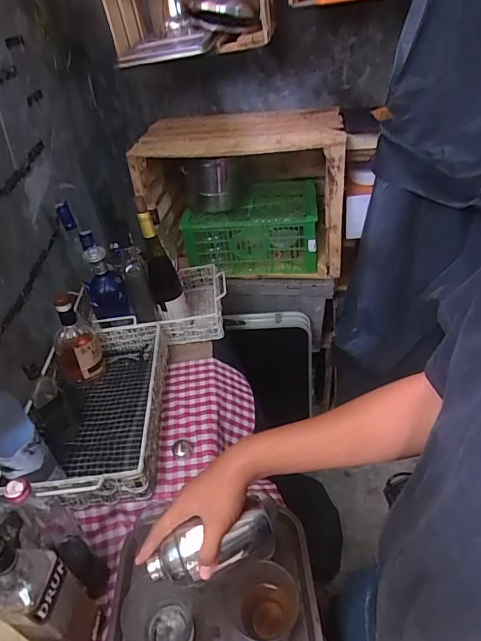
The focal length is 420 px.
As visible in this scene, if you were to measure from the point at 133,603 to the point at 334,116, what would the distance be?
4.062 feet

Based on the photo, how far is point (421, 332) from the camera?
1367mm

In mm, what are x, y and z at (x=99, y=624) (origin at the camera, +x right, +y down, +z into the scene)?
(-210, 451, 624)

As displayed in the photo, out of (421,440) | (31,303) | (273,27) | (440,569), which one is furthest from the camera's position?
(273,27)

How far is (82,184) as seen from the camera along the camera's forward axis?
1.393m

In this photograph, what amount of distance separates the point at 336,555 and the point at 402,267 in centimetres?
91.5

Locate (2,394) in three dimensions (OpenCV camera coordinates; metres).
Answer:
(-0.379, 0.118, 0.669)

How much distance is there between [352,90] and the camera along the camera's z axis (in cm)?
129.5

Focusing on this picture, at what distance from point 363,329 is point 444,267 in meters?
0.293

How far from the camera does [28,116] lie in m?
1.047

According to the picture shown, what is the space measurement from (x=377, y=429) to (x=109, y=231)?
1433 mm

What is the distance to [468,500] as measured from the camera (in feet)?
0.865

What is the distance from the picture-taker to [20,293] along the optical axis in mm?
884

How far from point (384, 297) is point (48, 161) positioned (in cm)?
103.2

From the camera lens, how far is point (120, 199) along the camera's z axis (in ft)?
5.243

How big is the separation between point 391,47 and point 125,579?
1.486 m

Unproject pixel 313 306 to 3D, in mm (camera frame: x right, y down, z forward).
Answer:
(239, -46, 1366)

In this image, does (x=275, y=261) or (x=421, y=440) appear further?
(x=275, y=261)

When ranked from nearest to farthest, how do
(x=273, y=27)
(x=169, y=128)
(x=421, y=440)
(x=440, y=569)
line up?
(x=440, y=569) → (x=421, y=440) → (x=273, y=27) → (x=169, y=128)

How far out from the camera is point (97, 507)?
722mm

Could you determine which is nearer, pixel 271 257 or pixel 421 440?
pixel 421 440

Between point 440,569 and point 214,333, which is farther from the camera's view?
point 214,333

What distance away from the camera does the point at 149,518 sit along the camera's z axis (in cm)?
73.9
